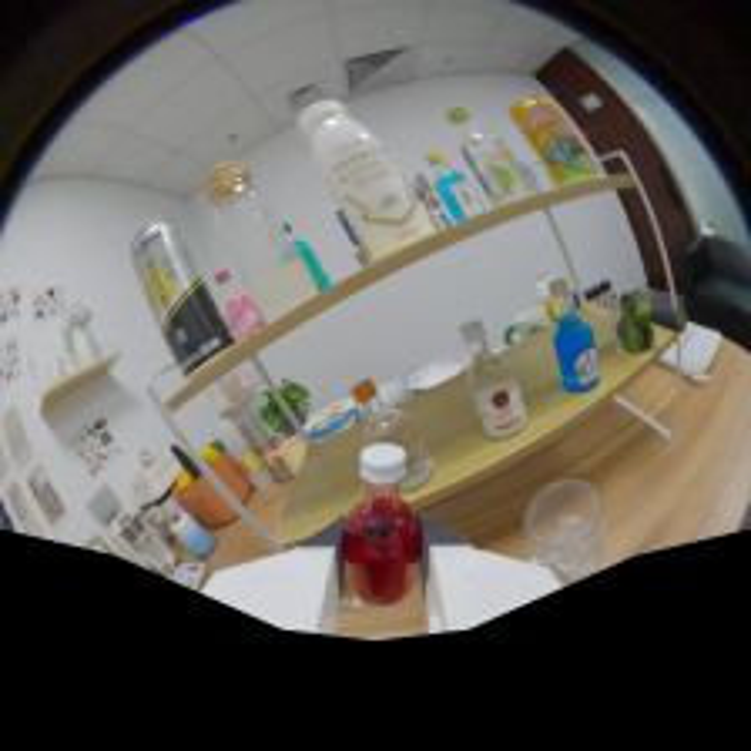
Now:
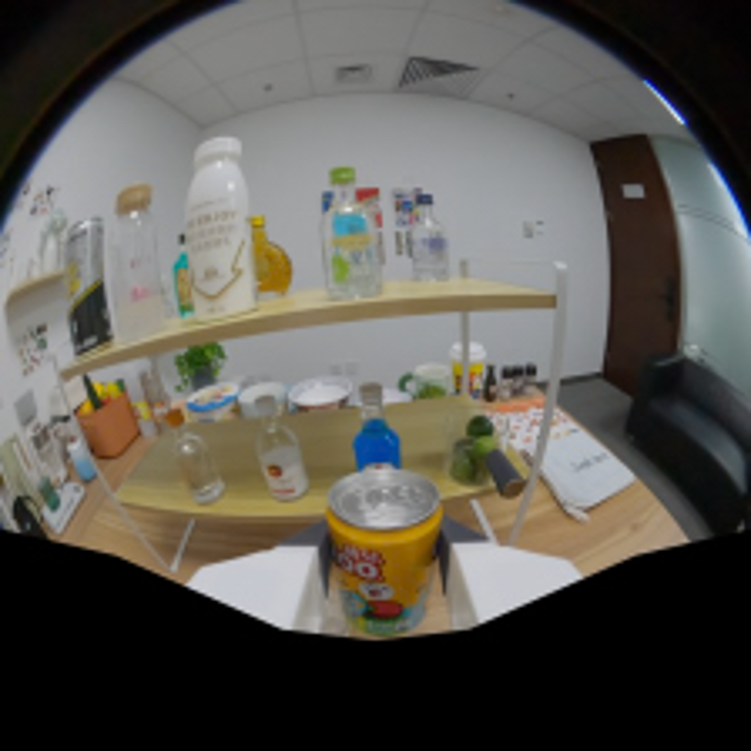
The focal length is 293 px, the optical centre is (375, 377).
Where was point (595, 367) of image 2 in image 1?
[641, 279]
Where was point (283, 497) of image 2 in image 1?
[507, 433]
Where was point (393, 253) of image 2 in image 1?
hidden
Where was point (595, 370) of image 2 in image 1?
[643, 282]
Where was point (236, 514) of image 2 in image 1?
[467, 475]
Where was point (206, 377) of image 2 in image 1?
[296, 419]
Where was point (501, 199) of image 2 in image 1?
hidden
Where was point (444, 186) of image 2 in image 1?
hidden
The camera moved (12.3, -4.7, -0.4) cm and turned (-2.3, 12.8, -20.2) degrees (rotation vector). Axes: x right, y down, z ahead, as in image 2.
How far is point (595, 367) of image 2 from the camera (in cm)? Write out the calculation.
In image 1: (641, 279)
Lens distortion: too large to triangulate
Depth by eye ≈ 236.1 cm
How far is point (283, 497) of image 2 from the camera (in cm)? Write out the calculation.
In image 1: (507, 433)
Lens distortion: too large to triangulate
Depth by eye ≈ 24.2 cm
